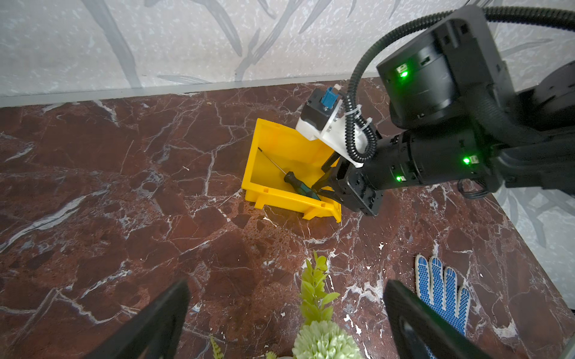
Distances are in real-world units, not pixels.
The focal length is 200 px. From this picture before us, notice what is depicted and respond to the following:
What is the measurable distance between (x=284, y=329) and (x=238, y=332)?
0.221ft

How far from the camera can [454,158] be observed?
17.6 cm

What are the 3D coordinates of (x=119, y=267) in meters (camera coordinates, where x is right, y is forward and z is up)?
(-0.228, 0.273, -0.115)

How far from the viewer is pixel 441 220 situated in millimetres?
457

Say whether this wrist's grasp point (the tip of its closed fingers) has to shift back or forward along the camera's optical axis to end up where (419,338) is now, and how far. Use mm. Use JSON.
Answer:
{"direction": "back", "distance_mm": 19}

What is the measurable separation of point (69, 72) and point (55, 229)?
24.8 cm

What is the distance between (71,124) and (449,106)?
508 mm

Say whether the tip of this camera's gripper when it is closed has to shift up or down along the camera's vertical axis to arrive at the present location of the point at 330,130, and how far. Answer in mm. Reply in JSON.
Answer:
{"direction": "up", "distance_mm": 101}

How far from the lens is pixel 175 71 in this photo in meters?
0.405

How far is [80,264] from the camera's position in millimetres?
264

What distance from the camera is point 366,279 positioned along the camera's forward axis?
1.175ft

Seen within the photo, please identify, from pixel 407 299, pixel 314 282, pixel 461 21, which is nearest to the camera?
pixel 407 299

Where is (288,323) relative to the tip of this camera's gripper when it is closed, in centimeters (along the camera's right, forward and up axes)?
(0.4, 20.6, -15.4)

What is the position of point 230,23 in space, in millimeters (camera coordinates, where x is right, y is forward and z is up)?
(-102, 369, 266)

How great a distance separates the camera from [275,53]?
1.495ft

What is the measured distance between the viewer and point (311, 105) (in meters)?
0.225

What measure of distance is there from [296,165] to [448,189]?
0.403 metres

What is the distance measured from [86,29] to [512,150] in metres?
0.524

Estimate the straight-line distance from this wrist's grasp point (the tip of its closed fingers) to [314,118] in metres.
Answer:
0.179

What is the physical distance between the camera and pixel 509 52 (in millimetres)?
519

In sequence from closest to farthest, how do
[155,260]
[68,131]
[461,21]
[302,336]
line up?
1. [461,21]
2. [302,336]
3. [155,260]
4. [68,131]

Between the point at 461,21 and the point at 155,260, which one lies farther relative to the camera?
the point at 155,260

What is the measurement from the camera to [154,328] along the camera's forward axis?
0.071 m

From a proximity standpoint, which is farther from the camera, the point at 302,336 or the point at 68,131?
the point at 68,131

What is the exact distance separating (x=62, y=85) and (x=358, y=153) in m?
0.504

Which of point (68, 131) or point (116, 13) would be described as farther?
point (68, 131)

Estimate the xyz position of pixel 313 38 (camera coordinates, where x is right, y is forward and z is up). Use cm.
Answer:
(6.2, 46.2, 30.1)
